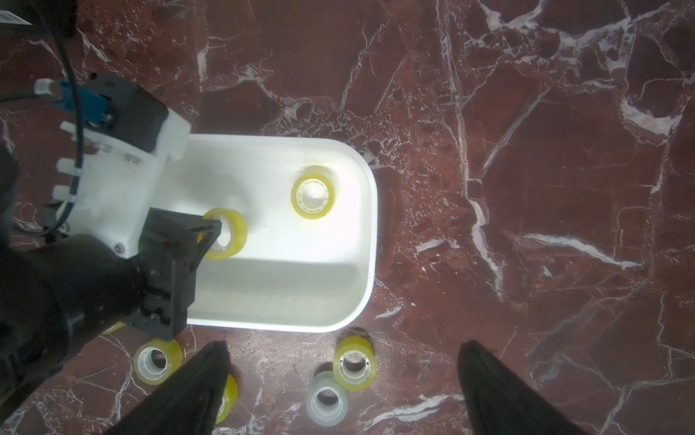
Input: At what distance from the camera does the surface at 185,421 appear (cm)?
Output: 7.4 centimeters
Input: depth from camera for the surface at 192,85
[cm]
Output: 29.4 centimeters
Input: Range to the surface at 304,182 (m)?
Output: 0.268 meters
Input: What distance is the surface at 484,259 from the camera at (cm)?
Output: 28.1 centimeters
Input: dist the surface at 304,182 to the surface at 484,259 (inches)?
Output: 8.7 inches
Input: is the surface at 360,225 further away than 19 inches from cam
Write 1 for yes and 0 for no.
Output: 0
